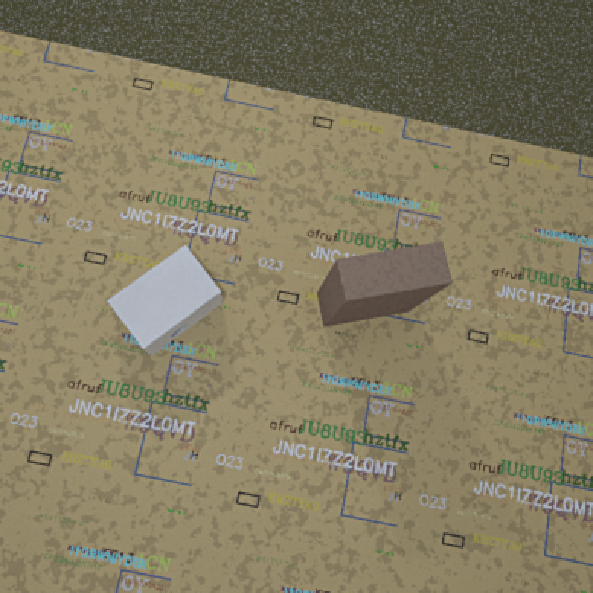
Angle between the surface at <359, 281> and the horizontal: 0°
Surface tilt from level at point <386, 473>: 0°
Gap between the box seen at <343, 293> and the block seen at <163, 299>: 8 cm
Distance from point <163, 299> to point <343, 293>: 14 cm
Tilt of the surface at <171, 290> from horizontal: 0°
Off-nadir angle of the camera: 13°
